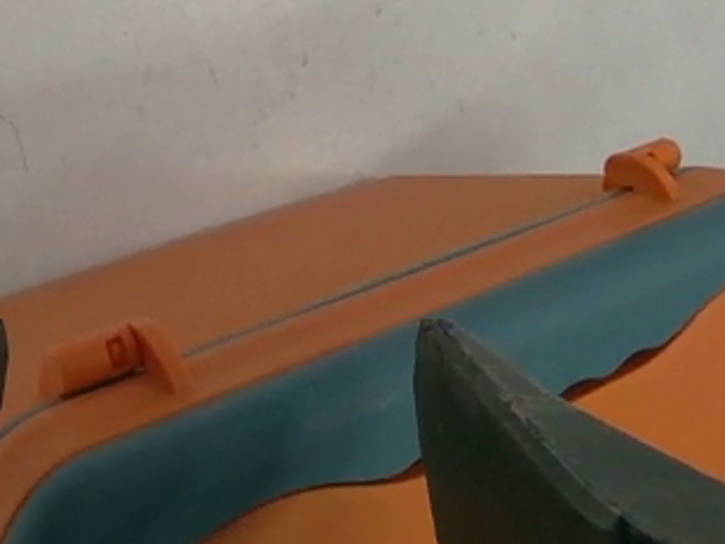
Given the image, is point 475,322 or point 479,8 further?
point 479,8

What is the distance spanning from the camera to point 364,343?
0.18m

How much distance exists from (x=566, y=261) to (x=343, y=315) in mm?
50

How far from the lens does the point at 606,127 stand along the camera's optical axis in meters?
0.43

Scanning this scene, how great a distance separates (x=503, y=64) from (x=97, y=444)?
0.28 m

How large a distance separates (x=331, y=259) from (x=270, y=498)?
91mm

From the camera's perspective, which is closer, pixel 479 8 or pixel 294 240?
pixel 294 240

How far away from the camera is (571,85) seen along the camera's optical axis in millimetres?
419

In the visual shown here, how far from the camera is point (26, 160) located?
0.939ft

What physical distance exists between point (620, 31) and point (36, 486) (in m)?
0.35

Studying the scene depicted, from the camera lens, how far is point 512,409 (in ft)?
0.35

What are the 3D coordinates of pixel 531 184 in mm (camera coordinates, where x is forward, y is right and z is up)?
(284, 45, 24)

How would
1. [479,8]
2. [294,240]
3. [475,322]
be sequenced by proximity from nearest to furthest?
[475,322] → [294,240] → [479,8]

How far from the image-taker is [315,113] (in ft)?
1.13

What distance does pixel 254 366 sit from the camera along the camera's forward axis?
17.6cm

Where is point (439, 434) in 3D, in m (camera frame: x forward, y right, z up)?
(0.133, 0.009, -0.021)

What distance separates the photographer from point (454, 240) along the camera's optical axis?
240 mm

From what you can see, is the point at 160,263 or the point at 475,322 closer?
the point at 475,322

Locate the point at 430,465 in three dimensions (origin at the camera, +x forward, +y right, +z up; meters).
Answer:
(0.138, 0.008, -0.026)

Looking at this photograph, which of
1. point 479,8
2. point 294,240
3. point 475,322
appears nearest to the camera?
point 475,322

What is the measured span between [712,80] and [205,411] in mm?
374

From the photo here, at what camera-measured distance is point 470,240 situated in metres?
0.24
